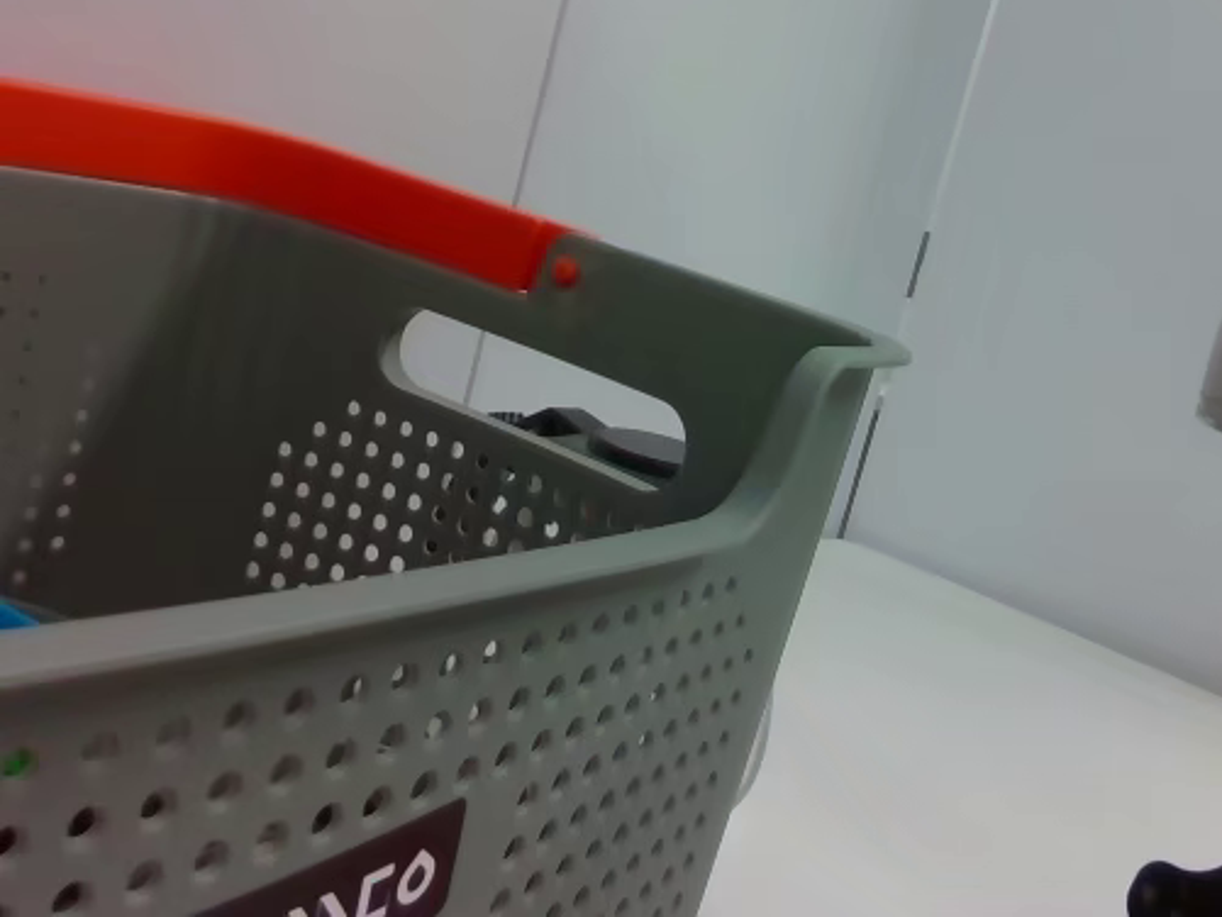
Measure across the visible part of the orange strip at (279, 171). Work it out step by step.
Real size ≈ 2.4 cm
Opposite edges: (271, 210), (288, 136)
Apparent size = √((288 - 271)² + (210 - 136)²) = 76 px
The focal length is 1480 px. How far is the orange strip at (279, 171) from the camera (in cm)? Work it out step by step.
Depth = focal length × real size / apparent size = 1480 × 2.4 / 76 = 46.7 cm
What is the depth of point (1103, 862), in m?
0.585
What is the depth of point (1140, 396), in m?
0.892
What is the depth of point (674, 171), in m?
0.704
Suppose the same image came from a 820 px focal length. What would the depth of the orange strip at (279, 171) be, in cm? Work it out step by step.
Depth = focal length × real size / apparent size = 820 × 2.4 / 76 = 25.9 cm
